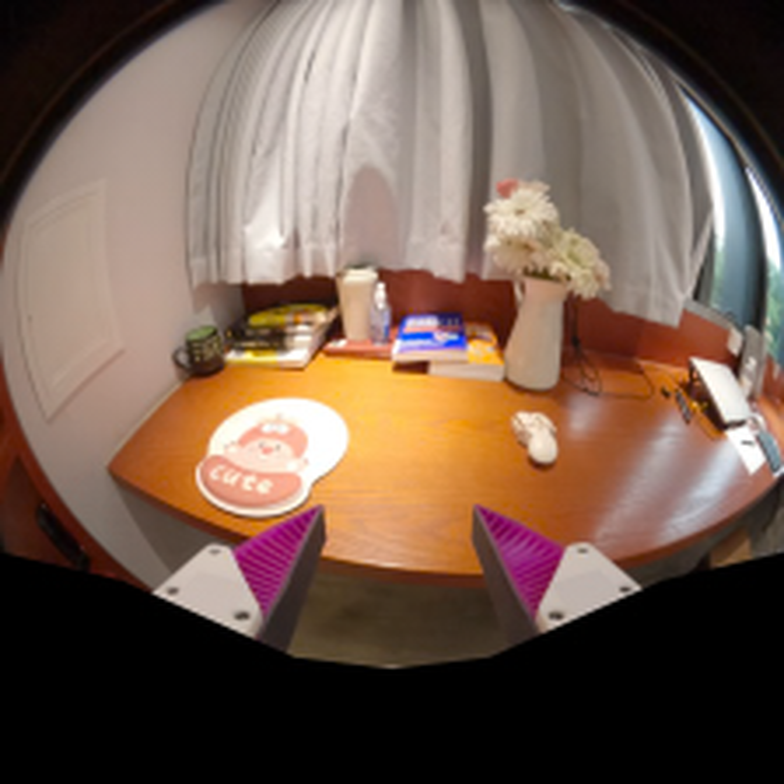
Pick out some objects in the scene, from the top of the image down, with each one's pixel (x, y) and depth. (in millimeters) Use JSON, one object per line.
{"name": "beige tumbler", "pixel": [355, 288], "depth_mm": 611}
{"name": "clear plastic bottle", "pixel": [379, 309], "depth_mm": 619}
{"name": "blue book", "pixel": [442, 334], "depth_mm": 634}
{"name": "stack of books", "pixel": [285, 334], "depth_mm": 642}
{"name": "dark green mug", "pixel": [204, 348], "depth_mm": 573}
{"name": "white flower vase", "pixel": [533, 351], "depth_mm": 532}
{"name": "stack of books", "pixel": [484, 362], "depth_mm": 576}
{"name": "black cable", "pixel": [586, 365], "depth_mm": 651}
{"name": "white computer mouse", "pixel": [540, 446], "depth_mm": 385}
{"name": "cartoon mouse pad", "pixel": [260, 463], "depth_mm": 392}

